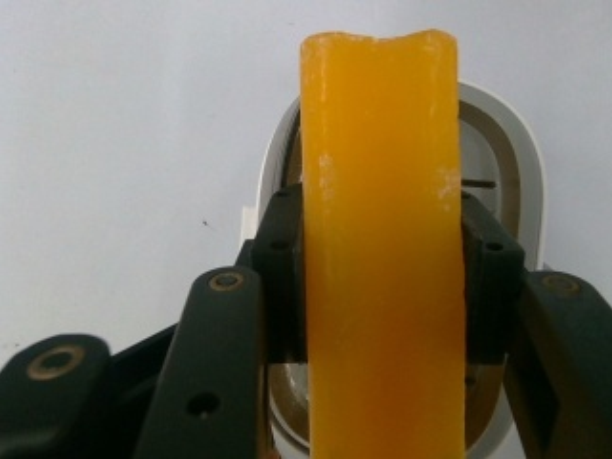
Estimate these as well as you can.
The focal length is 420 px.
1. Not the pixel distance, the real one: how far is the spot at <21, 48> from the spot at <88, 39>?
0.032 metres
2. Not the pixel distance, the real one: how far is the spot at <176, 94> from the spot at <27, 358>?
0.147 metres
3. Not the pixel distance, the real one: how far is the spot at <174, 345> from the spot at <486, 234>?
0.062 metres
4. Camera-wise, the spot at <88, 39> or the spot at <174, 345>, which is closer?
the spot at <174, 345>
